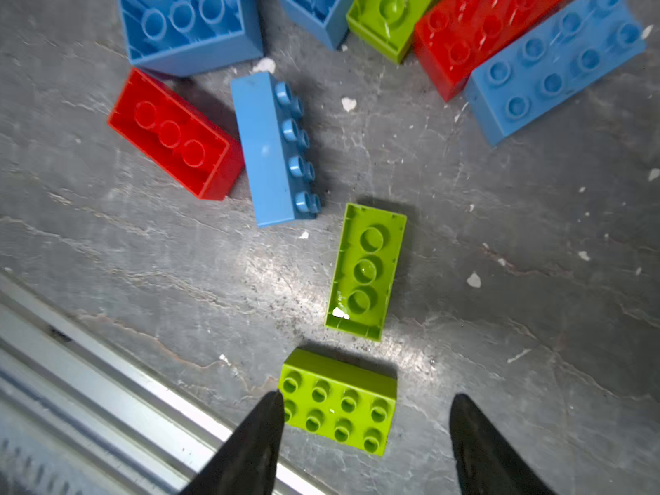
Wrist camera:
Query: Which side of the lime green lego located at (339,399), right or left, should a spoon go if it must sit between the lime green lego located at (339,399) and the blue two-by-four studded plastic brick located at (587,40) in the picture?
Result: right
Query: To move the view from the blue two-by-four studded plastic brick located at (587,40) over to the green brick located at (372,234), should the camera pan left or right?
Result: left
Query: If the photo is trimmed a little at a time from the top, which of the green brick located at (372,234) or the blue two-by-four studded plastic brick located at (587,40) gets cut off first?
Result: the blue two-by-four studded plastic brick
